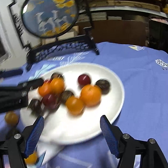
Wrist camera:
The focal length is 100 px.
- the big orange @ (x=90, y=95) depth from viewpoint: 0.195 meters
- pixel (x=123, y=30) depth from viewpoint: 0.925 meters
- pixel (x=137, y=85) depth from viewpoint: 0.251 meters
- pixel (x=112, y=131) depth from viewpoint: 0.083 meters
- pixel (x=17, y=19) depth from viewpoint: 0.346 meters
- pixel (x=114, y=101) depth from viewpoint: 0.201 meters
